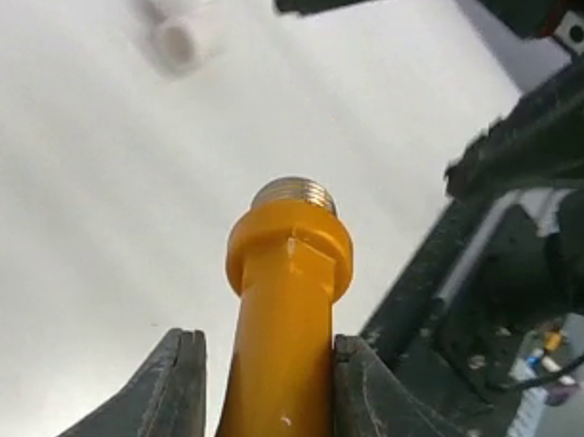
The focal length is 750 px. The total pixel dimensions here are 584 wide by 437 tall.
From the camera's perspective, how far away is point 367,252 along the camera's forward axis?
53.1cm

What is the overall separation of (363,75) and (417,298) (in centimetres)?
18.7

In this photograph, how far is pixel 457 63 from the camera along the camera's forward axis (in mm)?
711

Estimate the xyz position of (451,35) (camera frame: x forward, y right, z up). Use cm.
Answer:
(72.3, 15.2, 17.4)

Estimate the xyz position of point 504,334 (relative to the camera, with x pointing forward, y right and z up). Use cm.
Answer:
(57.6, 16.4, -9.0)

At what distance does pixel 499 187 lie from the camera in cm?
18.8

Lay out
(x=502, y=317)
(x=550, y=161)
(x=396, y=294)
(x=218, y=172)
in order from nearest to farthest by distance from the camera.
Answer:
(x=550, y=161), (x=218, y=172), (x=396, y=294), (x=502, y=317)

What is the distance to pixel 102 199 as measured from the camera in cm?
41.0

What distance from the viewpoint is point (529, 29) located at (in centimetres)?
24.3

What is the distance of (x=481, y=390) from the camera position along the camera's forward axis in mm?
539

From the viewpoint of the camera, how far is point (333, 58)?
1.938 feet

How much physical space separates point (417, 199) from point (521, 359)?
0.15 metres

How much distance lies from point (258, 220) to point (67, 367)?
0.796 ft

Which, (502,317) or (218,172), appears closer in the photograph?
(218,172)

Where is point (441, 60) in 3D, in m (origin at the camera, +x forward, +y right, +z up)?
(0.696, 0.137, 0.145)

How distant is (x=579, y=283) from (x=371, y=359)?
1.423 ft

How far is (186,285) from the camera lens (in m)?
0.42

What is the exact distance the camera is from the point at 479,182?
183mm

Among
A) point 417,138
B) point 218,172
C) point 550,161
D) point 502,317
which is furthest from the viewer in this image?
point 417,138

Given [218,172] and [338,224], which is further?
[218,172]

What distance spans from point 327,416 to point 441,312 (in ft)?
1.45

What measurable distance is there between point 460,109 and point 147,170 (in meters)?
0.35

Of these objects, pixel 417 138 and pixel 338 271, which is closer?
pixel 338 271
